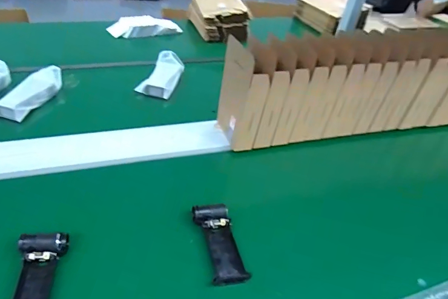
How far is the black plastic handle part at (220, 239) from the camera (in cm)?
61.2
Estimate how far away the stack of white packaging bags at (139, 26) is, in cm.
131.3
